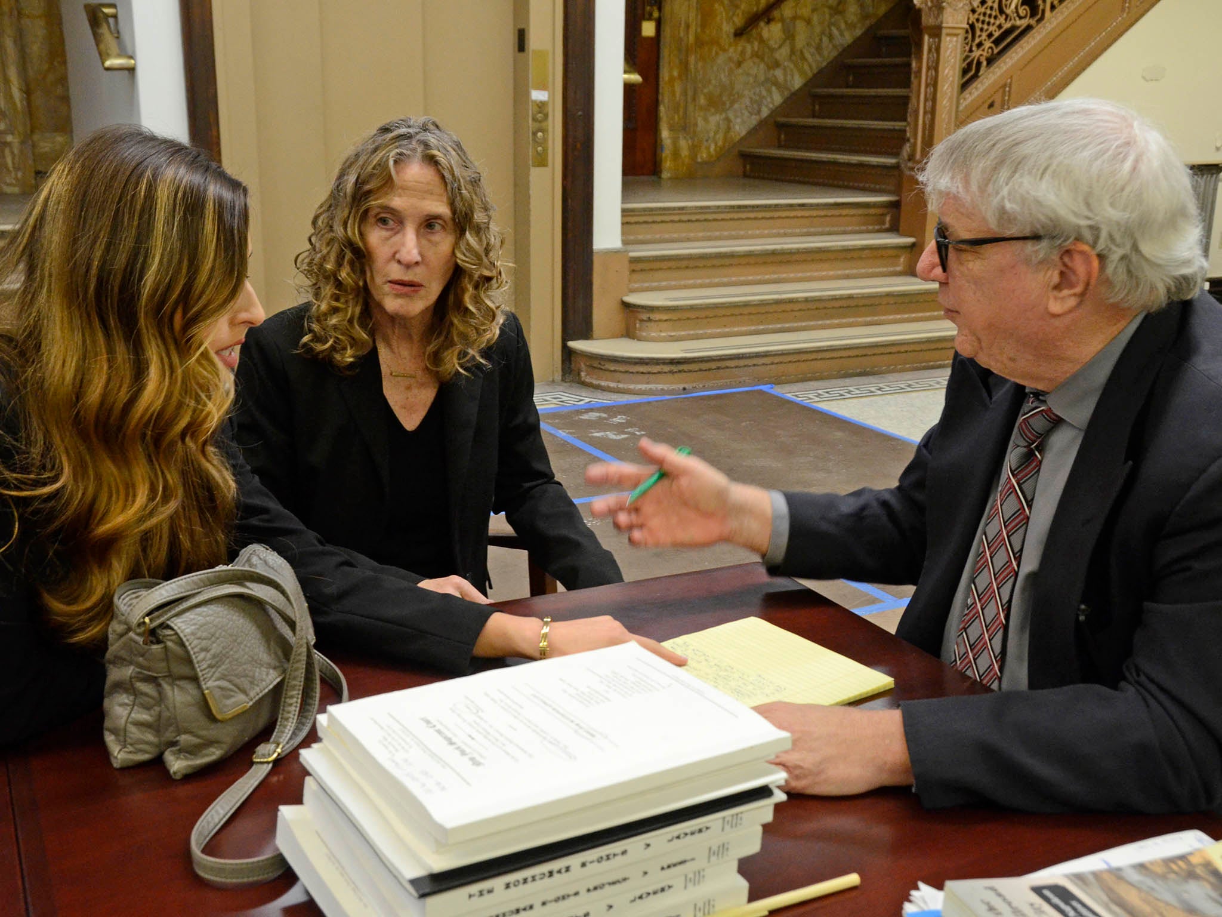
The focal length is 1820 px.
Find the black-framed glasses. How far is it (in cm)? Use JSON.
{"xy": [968, 242], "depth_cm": 197.1}
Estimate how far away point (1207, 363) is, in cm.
187.7
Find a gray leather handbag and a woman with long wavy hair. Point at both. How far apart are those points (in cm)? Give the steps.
Gray leather handbag: pixel (213, 683), depth ≈ 173.0 cm
Woman with long wavy hair: pixel (410, 378), depth ≈ 251.8 cm
Gap in the image plane ≈ 33.9 cm
Depth gap = 251.8 − 173.0 = 78.8 cm
Total distance = √(gap in the image plane² + depth gap²) = √(33.9² + 78.8²) = 85.8 cm
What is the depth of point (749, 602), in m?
2.104
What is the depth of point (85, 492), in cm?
182.8
